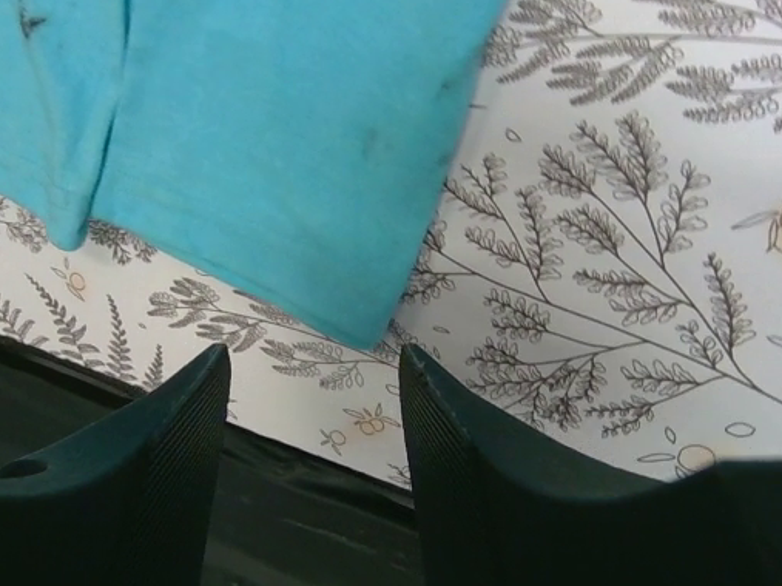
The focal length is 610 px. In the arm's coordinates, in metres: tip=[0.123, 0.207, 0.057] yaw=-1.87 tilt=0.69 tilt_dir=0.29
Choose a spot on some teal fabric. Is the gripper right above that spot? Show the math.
Teal fabric: pixel (236, 85)
Spot straight below the gripper: (370, 306)
Error right in the picture ≈ -0.044 m
Error up in the picture ≈ 0.064 m
Picture right, in the arm's axes = (cos(yaw), sin(yaw)) = (cos(-1.87), sin(-1.87)) = (-0.295, -0.956)
Picture up, in the arm's axes = (-sin(yaw), cos(yaw)) = (0.956, -0.295)
Move = error right × picture right + error up × picture up = -0.044 × (-0.295, -0.956) + 0.064 × (0.956, -0.295) = (0.074, 0.023) m
Goal = tip + move = (0.123, 0.207) + (0.074, 0.023) = (0.197, 0.230) m
Distance to move = √(0.074² + 0.023²) = 0.077 m
Lined up (within 0.02 m)? 0.077 ≥ 0.02, so no
